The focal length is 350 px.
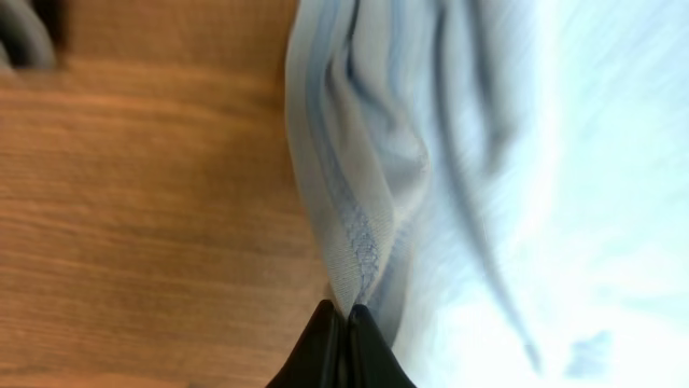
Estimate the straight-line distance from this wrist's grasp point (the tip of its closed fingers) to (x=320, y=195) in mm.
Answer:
66

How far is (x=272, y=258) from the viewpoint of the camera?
0.16 m

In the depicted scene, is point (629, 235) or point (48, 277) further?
point (48, 277)

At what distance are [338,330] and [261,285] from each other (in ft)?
0.31

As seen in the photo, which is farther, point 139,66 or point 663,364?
point 663,364

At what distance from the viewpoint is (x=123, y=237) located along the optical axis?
16.4 cm

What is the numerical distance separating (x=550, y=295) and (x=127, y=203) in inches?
7.77

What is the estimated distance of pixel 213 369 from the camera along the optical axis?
0.18 m

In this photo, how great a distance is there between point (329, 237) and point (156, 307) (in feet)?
0.32

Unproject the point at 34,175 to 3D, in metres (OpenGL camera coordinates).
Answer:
(-0.141, 0.009, -0.157)

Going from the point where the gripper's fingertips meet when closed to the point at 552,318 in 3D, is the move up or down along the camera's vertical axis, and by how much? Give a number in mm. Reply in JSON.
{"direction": "down", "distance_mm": 23}

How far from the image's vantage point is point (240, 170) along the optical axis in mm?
151

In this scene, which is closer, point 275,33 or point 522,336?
point 275,33

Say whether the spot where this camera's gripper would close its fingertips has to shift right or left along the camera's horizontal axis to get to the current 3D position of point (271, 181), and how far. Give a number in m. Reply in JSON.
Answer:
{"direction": "left", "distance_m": 0.031}

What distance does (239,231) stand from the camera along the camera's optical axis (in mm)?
160

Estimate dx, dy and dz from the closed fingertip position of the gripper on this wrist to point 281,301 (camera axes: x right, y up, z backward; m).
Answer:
(-0.030, -0.018, -0.075)

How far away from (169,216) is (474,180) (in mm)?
135

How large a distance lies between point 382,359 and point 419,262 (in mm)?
99

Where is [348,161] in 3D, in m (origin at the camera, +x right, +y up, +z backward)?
(0.001, 0.014, -0.145)

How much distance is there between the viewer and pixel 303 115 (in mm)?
140

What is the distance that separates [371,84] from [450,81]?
0.099 ft

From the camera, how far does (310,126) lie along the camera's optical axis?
0.14 meters

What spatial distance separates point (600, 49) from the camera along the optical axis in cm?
12.8

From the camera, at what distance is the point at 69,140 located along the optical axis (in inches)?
5.94

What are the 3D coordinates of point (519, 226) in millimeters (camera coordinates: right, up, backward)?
(74, -14, -149)
